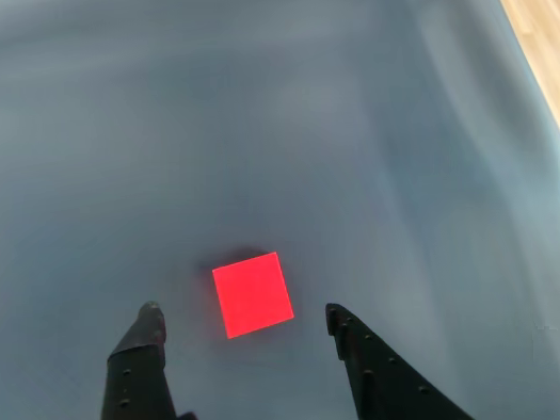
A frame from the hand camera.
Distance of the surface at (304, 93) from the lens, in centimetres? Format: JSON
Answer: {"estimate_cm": 20.1}
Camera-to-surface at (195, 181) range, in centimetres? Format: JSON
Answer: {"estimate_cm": 18.2}
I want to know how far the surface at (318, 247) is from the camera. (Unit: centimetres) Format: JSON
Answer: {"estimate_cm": 18.0}
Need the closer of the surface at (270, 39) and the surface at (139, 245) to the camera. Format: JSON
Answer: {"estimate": "surface at (139, 245)"}
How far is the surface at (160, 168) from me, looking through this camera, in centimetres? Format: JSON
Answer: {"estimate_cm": 18.2}
